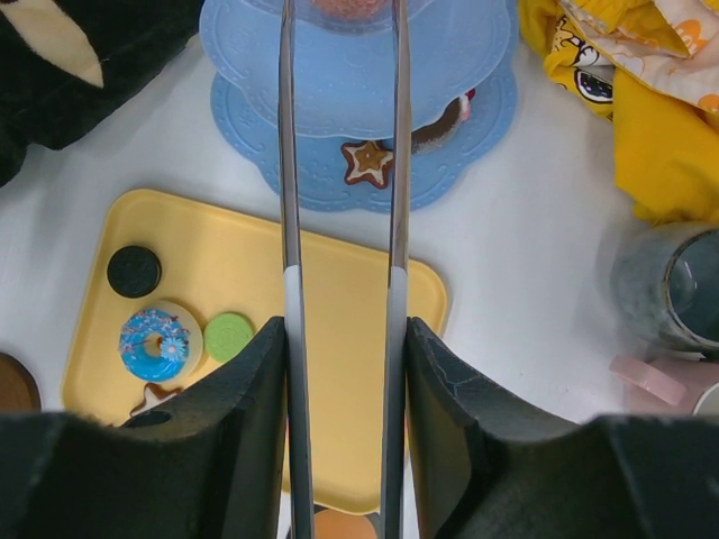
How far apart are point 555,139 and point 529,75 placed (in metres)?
0.06

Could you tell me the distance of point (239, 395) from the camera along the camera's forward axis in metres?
0.09

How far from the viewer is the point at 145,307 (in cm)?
42.3

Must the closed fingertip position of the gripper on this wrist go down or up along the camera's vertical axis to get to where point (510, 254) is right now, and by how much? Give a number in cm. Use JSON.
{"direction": "up", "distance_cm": 3.0}

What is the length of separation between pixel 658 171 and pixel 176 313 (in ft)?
1.28

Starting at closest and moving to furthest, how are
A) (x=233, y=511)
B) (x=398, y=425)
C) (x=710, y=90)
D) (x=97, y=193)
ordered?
1. (x=233, y=511)
2. (x=398, y=425)
3. (x=710, y=90)
4. (x=97, y=193)

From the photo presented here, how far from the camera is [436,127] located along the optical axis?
0.38 m

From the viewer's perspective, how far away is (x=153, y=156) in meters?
0.43

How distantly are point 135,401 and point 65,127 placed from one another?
23.8cm

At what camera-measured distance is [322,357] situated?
42.1 centimetres

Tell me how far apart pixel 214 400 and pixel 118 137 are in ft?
1.41

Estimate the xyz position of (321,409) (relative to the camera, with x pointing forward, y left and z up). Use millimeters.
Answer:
(420, 33, -121)

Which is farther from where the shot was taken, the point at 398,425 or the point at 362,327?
the point at 362,327

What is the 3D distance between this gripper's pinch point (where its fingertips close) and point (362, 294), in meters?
0.27

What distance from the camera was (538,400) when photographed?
41.2 cm

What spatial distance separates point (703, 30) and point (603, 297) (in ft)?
0.67

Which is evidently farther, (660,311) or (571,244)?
(571,244)

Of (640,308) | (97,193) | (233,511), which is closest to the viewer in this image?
(233,511)

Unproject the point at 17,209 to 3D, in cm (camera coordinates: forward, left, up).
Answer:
(44.1, 31.6, 5.5)

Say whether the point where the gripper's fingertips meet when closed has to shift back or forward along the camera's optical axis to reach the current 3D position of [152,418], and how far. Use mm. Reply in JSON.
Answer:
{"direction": "back", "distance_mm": 75}

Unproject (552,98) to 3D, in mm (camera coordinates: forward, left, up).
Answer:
(416, -165, 146)

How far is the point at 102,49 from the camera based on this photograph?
36.7 centimetres

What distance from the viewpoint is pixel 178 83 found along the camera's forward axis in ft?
1.43

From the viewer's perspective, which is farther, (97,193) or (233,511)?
(97,193)

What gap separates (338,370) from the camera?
0.42 m

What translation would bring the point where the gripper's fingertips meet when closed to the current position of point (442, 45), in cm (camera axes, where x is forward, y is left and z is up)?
(14.7, -5.4, 15.4)

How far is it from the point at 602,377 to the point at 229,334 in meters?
0.32
